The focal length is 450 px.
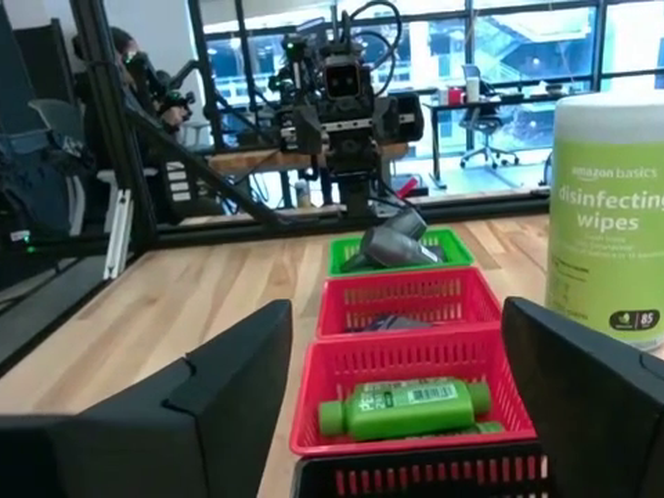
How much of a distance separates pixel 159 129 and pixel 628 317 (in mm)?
684

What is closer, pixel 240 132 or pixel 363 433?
pixel 363 433

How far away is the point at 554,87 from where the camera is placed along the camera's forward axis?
394.8 cm

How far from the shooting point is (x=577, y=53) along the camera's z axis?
3831 millimetres

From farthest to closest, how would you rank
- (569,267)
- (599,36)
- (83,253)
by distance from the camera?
(599,36)
(83,253)
(569,267)

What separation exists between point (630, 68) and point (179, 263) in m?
4.521

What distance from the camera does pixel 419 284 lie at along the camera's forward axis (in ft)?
1.466

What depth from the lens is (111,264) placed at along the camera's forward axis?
27.43 inches

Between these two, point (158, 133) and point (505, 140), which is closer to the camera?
point (158, 133)

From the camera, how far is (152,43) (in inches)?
126.95

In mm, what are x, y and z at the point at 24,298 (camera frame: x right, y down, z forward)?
(-1901, 305, 2915)

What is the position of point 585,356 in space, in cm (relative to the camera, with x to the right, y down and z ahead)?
(4.5, 1.9, 7.7)

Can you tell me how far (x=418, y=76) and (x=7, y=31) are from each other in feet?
10.079

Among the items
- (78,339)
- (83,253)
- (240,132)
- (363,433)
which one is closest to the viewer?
(363,433)

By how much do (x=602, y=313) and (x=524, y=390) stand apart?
321mm

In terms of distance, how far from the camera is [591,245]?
1.147 ft

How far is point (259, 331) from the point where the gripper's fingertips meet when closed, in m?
0.038

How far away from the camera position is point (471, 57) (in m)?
3.987

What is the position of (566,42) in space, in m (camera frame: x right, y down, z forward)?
(2.075, -1.831, 3.817)

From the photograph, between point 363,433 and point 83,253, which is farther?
point 83,253

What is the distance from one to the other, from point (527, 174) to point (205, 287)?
391.2cm

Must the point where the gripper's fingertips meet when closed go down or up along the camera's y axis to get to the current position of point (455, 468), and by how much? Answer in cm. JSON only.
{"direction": "down", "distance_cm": 10.0}

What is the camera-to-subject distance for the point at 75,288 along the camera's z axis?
66.3 centimetres

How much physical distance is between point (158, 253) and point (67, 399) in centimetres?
38.6

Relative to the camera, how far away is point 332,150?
59.5 cm

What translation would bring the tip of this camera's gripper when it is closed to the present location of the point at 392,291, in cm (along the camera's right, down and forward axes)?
(4.2, 2.4, 34.2)

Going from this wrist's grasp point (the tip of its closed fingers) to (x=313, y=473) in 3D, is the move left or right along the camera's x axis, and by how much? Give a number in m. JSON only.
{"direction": "left", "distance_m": 0.028}
